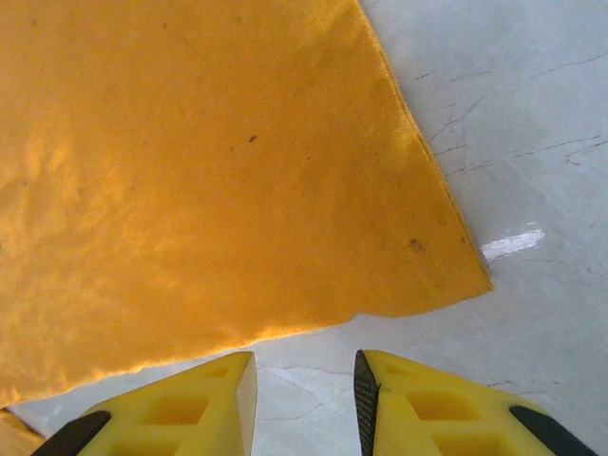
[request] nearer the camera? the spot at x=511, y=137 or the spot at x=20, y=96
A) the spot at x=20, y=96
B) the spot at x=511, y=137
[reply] B
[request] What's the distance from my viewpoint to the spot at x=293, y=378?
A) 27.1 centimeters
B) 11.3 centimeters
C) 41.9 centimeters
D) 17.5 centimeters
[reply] D
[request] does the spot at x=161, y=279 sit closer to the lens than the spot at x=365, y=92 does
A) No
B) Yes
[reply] A
